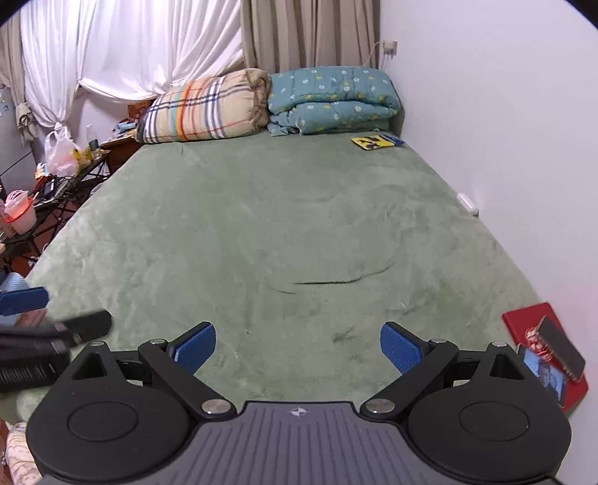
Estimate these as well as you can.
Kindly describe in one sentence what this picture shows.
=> The picture shows a black gripper with blue pads in front of a bed with a green cover, with folded bedding at the far end, a red item at the right edge and a cluttered table to the left.
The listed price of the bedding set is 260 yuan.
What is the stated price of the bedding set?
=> 260 yuan
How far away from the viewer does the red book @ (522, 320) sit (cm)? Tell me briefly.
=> 41.0cm.
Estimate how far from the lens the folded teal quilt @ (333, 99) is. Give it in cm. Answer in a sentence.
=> It's roughly 123.9cm from the lens.
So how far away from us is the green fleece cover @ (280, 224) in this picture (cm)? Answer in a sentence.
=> The depth is 68.1cm.
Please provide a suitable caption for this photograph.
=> Robotic gripper above a green-covered bed
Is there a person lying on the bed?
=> No, there is nobody lying on the bed.
